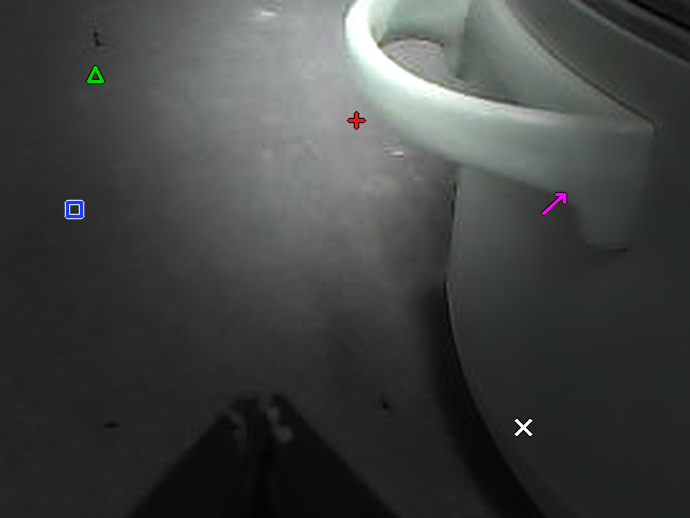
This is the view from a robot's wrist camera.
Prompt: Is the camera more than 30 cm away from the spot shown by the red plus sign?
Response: Yes

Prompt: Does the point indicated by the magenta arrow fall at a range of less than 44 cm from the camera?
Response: Yes

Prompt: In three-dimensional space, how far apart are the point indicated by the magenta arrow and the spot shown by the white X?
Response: 7.7 cm

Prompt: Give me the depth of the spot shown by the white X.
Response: Looks like 25.3 cm.

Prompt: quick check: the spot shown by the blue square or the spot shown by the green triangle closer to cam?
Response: That's the spot shown by the blue square.

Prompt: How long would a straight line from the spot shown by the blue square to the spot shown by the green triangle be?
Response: Just about 10.4 cm.

